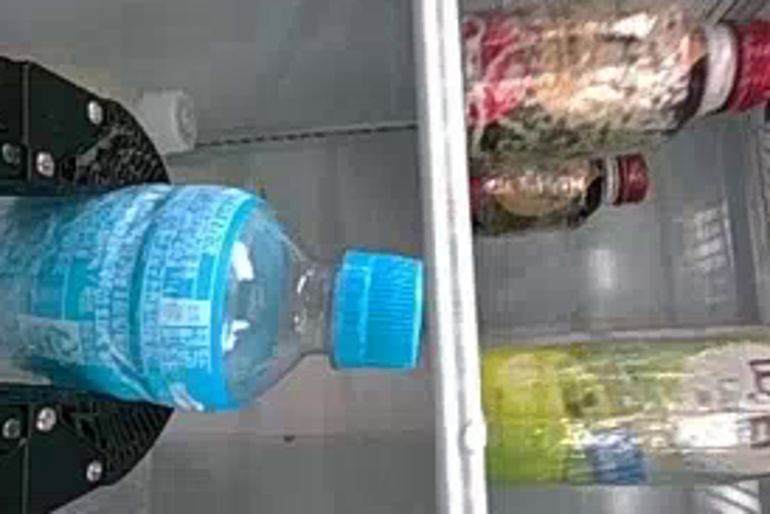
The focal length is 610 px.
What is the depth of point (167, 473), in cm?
56.4
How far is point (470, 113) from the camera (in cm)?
24.2
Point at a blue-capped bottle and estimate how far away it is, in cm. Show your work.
Location: (139, 293)
Edges: (141, 186), (141, 400)
Span in pixels = 400 − 186 = 214 px
Actual span ≈ 5.3 cm
Distance = focal length × actual span ÷ span in pixels = 610 × 5.3 ÷ 214 = 15.1 cm
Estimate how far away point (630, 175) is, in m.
0.394
